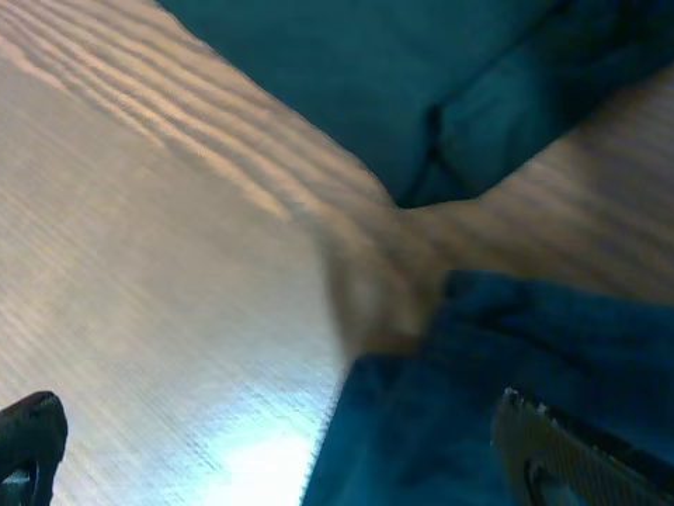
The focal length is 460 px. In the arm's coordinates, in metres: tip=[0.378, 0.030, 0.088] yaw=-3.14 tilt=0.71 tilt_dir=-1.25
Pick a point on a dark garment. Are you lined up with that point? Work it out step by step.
Dark garment: at (618, 359)
Where the gripper would land, going straight down: (338, 385)
Error right in the image ~ 0.101 m
Error up in the image ~ 0.012 m
Image right, in the arm's axes = (cos(yaw), sin(yaw)) = (cos(-3.14), sin(-3.14)) = (-1.000, -0.002)
Image up, in the arm's axes = (-sin(yaw), cos(yaw)) = (0.002, -1.000)
Move = error right * image right + error up * image up = 0.101 * (-1.000, -0.002) + 0.012 * (0.002, -1.000) = (-0.101, -0.012) m
Goal = tip + move = (0.378, 0.030) + (-0.101, -0.012) = (0.277, 0.018) m
Length of the move = sqrt((-0.101)**2 + (-0.012)**2) = 0.102 m
Lined up (within 0.02 m)? 0.102 >= 0.02, so no
